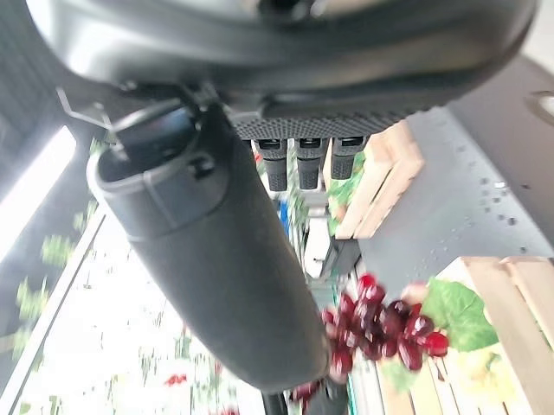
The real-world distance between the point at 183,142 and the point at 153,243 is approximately 0.9 in.
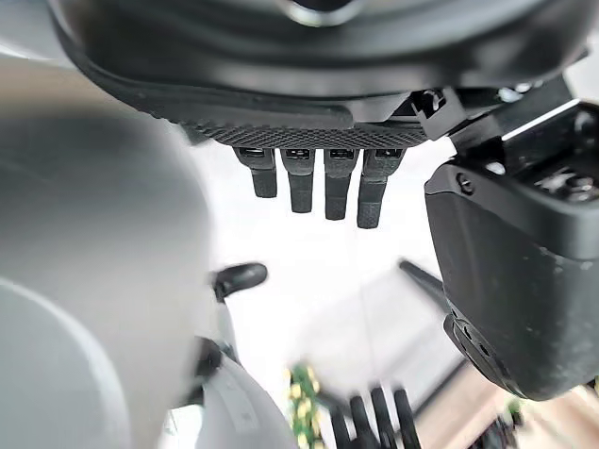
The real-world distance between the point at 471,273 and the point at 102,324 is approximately 7.5 in.
